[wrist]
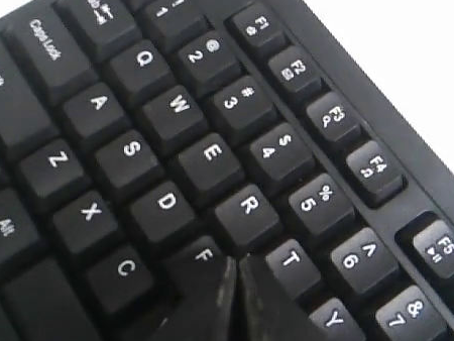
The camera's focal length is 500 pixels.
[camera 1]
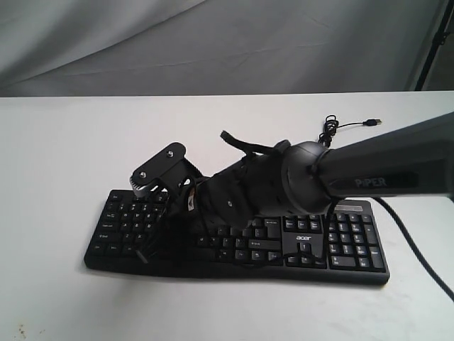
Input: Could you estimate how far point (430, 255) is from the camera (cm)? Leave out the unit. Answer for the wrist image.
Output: 13.4
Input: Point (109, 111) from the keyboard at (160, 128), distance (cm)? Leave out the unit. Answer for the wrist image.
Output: 1.6
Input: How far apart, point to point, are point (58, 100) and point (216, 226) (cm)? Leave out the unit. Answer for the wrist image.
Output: 6.1
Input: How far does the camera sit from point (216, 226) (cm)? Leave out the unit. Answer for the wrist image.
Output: 13.8
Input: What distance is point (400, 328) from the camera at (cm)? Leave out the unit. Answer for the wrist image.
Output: 12.8
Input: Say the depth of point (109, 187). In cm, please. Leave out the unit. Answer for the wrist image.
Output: 14.1
